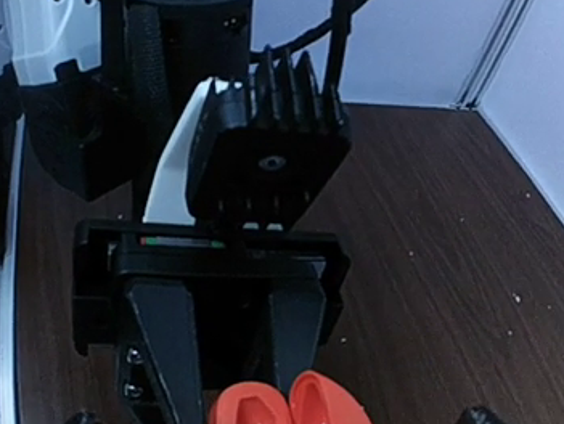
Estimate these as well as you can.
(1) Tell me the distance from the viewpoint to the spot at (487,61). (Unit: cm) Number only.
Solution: 86.8
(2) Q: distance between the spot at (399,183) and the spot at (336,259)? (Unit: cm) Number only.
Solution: 49.3
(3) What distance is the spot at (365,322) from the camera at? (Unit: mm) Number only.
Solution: 517
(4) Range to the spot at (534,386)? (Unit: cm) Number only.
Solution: 51.1
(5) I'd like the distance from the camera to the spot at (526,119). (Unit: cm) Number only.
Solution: 81.7
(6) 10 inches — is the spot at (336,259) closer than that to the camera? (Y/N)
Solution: Y
